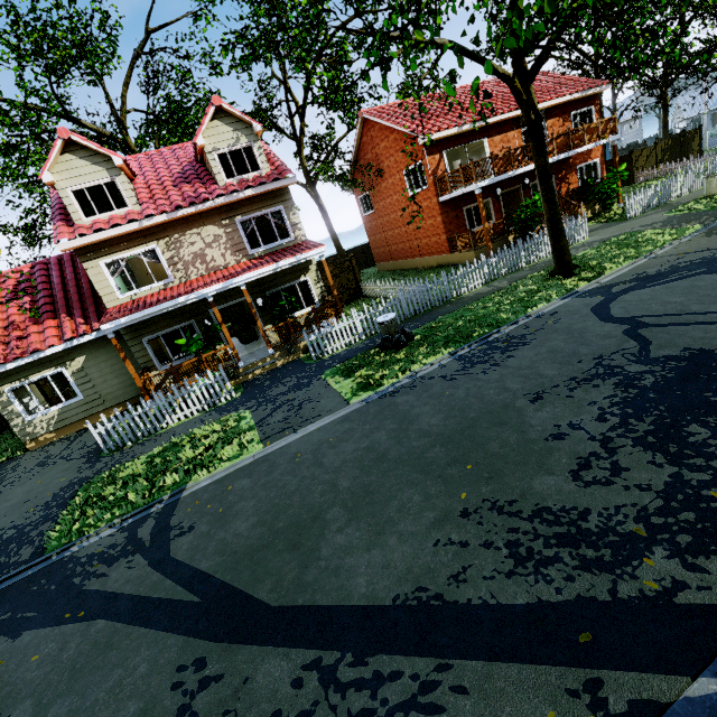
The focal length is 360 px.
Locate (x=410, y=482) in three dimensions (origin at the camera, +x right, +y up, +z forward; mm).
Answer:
(807, -1917, 5551)

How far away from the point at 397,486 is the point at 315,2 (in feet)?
32.0

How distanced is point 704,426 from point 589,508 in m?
2.12

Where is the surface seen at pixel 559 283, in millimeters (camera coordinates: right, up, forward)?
(6630, 2456, 11820)

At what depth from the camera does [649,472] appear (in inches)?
172

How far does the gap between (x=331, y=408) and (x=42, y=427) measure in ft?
40.9

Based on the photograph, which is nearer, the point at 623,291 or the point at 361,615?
the point at 361,615

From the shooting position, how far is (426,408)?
7469 millimetres

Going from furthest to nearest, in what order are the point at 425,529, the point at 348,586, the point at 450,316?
the point at 450,316, the point at 425,529, the point at 348,586

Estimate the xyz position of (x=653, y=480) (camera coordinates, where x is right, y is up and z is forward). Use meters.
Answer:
(3.49, -1.44, 4.24)

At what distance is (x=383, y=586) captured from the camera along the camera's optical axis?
13.5ft

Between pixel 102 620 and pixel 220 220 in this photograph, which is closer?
pixel 102 620

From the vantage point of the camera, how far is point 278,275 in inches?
595

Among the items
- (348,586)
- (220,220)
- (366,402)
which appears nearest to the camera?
(348,586)

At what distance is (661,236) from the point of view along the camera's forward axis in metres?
13.0

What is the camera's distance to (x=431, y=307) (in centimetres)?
1425

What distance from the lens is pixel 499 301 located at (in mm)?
12242

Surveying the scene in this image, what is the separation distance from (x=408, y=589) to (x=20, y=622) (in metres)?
6.15

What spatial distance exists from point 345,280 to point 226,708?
1822 cm

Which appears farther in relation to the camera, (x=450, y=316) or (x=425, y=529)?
(x=450, y=316)

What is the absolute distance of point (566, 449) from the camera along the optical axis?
5.13 meters

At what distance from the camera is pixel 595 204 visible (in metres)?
19.9

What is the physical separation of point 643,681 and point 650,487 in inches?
83.1
